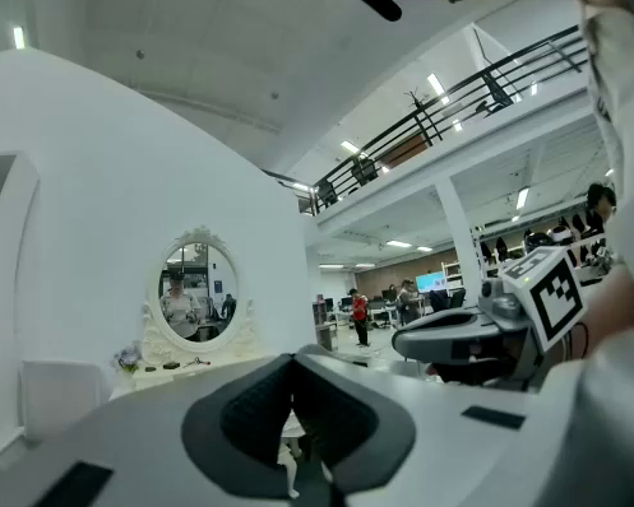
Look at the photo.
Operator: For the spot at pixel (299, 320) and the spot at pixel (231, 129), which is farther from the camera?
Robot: spot at pixel (231, 129)
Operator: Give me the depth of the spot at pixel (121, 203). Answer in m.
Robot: 0.74
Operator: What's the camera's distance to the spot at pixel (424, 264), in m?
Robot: 5.76
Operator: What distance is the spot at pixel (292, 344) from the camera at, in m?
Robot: 1.26
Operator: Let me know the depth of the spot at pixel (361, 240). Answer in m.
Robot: 4.21
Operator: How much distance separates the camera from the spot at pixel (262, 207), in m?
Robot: 1.38
